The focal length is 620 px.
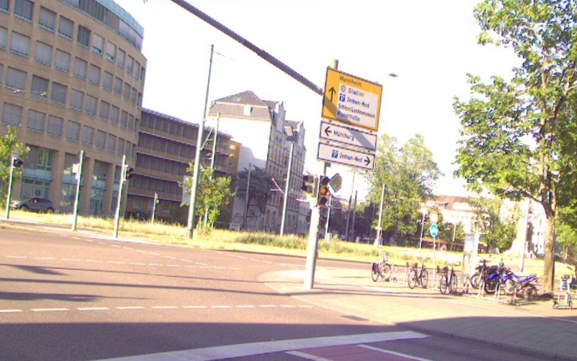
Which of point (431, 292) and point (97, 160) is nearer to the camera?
point (431, 292)

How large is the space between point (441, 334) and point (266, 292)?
17.4 ft

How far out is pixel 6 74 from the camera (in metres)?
66.9

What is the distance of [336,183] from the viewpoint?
17963 mm

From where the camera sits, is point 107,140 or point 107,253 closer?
point 107,253

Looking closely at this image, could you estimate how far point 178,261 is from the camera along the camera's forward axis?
2106 cm

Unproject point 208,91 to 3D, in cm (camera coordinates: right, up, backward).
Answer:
(-472, 510, -3903)

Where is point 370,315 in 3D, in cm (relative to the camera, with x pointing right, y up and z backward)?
(184, -289, -1364)

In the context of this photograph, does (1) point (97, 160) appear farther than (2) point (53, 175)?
Yes

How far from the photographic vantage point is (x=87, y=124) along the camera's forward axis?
77.3 metres

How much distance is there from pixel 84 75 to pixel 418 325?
70.6m

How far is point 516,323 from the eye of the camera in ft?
48.2

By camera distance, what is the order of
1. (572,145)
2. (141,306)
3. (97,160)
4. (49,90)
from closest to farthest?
(141,306) → (572,145) → (49,90) → (97,160)

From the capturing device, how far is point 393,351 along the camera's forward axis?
30.4ft

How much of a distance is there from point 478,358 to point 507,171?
595 inches

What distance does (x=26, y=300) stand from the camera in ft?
30.7

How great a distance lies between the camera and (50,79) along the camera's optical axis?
234 feet

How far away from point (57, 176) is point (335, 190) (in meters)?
61.3

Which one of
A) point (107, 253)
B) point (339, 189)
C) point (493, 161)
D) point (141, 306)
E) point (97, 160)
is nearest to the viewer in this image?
point (141, 306)

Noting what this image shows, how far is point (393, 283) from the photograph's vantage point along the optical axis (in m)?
24.1

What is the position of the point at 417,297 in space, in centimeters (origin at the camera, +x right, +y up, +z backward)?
(419, -365, -1978)

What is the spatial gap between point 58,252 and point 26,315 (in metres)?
10.6

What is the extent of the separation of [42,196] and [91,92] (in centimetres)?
1353
